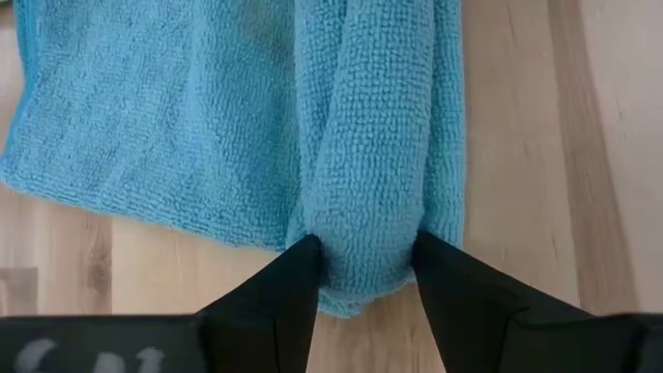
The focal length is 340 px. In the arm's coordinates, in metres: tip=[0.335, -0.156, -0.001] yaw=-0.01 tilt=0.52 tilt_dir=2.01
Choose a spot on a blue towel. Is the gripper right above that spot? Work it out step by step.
Blue towel: at (247, 122)
Going straight down, the gripper lands at: (365, 247)
Gap right in the picture ~ -0.039 m
Gap up in the picture ~ 0.043 m
Picture right, in the arm's axes = (cos(yaw), sin(yaw)) = (cos(-0.01), sin(-0.01)) = (1.000, -0.010)
Picture up, in the arm's axes = (-sin(yaw), cos(yaw)) = (0.010, 1.000)
Move = gap right * picture right + gap up * picture up = -0.039 * (1.000, -0.010) + 0.043 * (0.010, 1.000) = (-0.039, 0.043) m
Goal = tip + move = (0.335, -0.156) + (-0.039, 0.043) = (0.296, -0.113) m
Length of the move = sqrt((-0.039)**2 + 0.043**2) = 0.058 m
Lined up (within 0.02 m)? 0.058 >= 0.02, so no
